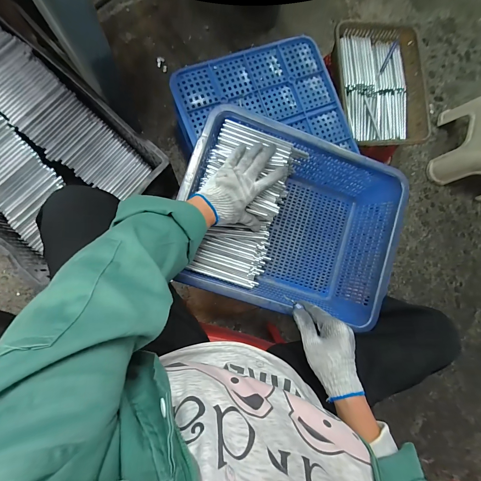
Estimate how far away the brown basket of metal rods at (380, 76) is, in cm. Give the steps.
Edges: (379, 23), (379, 146)
Real span: about 37.6 cm
Span in the image = 146 - 23 = 123 px
Focal length: about 260 px
Distance = focal length * real span / span in the image = 260 * 37.6 / 123 = 79.5 cm
